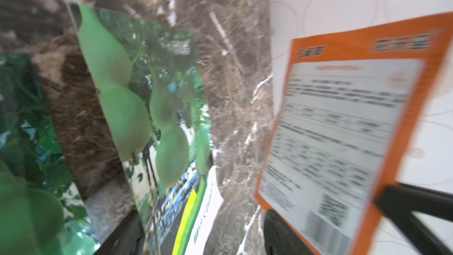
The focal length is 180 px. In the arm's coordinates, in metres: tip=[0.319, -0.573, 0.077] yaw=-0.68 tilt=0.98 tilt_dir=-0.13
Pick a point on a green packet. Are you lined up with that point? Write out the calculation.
Green packet: pixel (20, 229)
Where the gripper would land if lowered vertically: (141, 191)
Error right in the image ~ -0.063 m
Error up in the image ~ 0.006 m, after correcting for the viewing angle (in raw pixels, the point is below the landing spot)
Image right, in the arm's axes = (cos(yaw), sin(yaw)) = (cos(-0.68), sin(-0.68)) = (0.778, -0.629)
Image up, in the arm's axes = (-sin(yaw), cos(yaw)) = (0.629, 0.778)
Move = error right * image right + error up * image up = -0.063 * (0.778, -0.629) + 0.006 * (0.629, 0.778) = (-0.045, 0.044) m
New position = tip + move = (0.319, -0.573) + (-0.045, 0.044) = (0.274, -0.529) m
Distance to move = sqrt((-0.045)**2 + 0.044**2) = 0.063 m
Lined up (within 0.02 m)? 0.063 >= 0.02, so no
